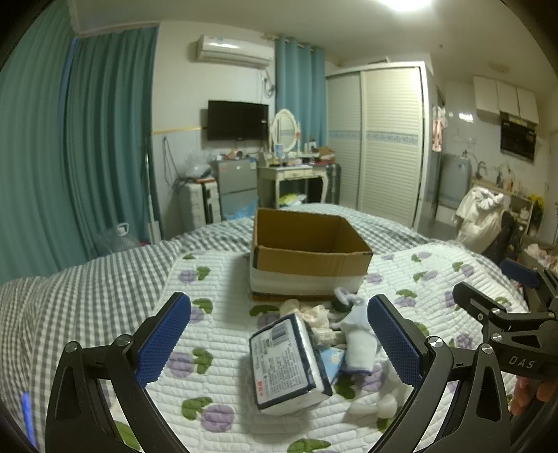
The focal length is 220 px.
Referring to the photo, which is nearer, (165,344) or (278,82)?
(165,344)

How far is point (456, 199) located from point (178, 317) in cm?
355.2

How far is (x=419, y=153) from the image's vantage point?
1792mm

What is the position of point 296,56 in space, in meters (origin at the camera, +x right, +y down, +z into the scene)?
(0.266, -2.288, 2.078)

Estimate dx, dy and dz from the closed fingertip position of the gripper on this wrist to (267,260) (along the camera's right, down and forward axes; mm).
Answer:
(-14, 9, 219)

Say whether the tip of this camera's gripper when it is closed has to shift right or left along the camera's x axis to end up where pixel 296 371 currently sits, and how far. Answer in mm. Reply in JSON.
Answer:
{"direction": "right", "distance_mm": 23}

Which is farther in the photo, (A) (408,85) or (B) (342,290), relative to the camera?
(A) (408,85)

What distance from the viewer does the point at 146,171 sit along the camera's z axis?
1.741m

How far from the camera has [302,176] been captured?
7.476 feet

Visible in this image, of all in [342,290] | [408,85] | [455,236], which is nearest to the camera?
[342,290]

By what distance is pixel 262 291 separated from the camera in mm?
379

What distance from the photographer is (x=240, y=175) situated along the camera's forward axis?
191.6 centimetres

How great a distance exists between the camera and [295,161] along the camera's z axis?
2.315 meters

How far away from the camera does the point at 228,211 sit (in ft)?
6.373

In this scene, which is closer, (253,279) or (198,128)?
(253,279)

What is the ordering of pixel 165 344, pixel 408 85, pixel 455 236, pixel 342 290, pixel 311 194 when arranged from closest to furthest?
pixel 165 344 < pixel 342 290 < pixel 455 236 < pixel 408 85 < pixel 311 194

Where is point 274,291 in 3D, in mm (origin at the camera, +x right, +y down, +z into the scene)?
(-3, 103, 378)

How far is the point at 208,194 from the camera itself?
1754 mm

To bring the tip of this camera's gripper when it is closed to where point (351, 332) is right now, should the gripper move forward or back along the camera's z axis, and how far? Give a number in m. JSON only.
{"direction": "forward", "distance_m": 0.139}

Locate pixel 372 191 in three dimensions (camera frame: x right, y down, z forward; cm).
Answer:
(119.1, -52.5, 243.4)

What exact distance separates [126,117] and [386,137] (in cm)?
274.9

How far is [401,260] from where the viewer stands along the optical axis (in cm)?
52.3

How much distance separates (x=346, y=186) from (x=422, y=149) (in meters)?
1.192

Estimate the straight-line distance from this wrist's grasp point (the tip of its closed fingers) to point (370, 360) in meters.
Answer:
0.206

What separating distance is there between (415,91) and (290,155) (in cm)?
168.7

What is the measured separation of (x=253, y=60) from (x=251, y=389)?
2638mm

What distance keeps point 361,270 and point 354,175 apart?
2.525 metres
